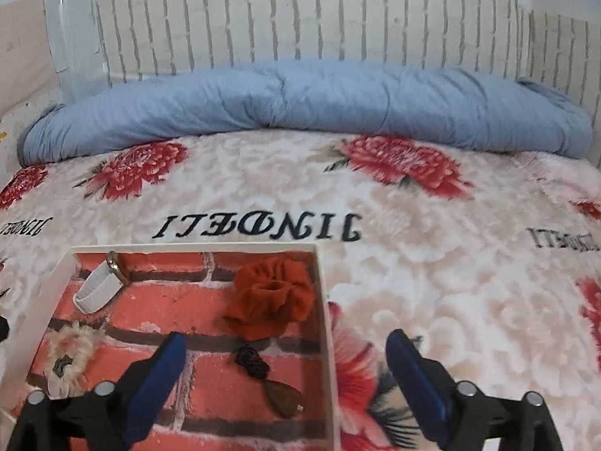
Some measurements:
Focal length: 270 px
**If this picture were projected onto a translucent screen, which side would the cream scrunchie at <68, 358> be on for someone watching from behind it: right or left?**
Right

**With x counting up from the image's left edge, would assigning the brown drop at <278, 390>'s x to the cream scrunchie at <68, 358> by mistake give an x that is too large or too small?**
Too large

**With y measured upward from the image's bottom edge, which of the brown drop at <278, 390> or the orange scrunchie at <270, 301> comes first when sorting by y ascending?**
The brown drop

